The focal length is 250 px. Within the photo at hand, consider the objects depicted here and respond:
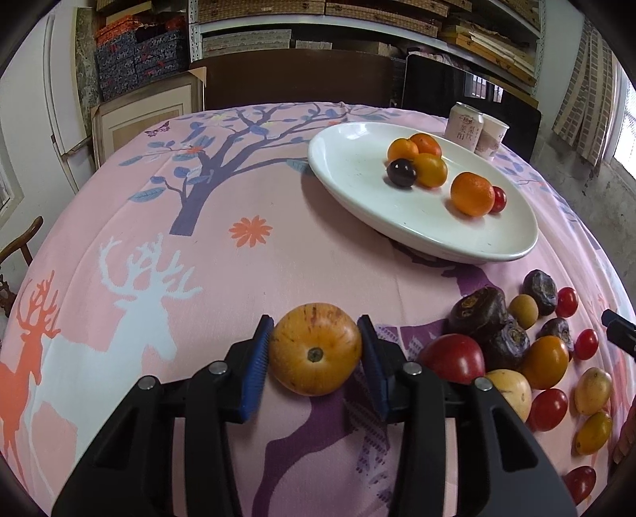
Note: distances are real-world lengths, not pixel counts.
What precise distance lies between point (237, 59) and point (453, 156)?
3.195 feet

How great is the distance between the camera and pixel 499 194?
0.661ft

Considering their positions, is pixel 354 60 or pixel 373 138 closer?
pixel 373 138

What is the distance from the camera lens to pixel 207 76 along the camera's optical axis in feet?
2.43

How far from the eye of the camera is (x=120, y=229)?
17.4 cm

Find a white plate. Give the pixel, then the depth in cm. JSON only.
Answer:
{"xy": [350, 167], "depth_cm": 24.2}

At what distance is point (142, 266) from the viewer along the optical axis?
0.15 m

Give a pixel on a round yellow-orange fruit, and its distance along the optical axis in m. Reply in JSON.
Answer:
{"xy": [315, 348], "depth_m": 0.097}

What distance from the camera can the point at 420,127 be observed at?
1.343 feet

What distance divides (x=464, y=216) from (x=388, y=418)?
210 mm

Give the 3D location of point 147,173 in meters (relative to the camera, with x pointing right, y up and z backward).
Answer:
(-0.213, 0.113, -0.246)

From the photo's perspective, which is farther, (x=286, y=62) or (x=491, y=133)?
(x=286, y=62)

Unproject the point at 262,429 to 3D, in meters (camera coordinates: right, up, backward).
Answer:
(-0.025, -0.081, -0.097)

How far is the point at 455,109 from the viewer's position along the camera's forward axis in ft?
1.02

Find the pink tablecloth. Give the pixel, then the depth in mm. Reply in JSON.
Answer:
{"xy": [247, 271], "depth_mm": 159}

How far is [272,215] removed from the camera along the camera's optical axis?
0.641 ft

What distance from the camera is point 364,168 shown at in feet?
0.81

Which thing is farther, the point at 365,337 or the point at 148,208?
the point at 148,208

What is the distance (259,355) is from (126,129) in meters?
1.26

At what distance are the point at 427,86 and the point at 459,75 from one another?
42.4cm
